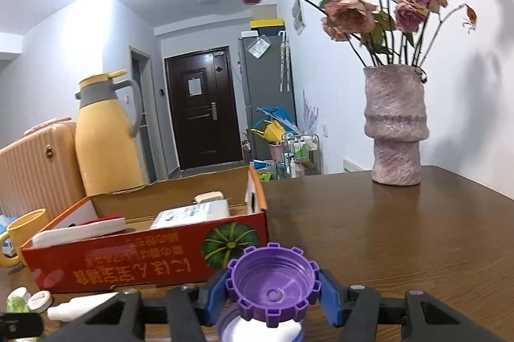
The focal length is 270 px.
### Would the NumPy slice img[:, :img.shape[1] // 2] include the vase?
No

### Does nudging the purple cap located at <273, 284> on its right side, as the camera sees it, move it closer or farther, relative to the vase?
Farther

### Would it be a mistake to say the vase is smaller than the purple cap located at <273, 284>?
Yes

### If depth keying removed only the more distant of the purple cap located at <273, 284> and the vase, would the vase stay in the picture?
No

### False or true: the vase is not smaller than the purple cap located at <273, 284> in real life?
True

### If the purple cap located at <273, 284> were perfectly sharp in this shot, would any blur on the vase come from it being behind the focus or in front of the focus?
Behind the focus

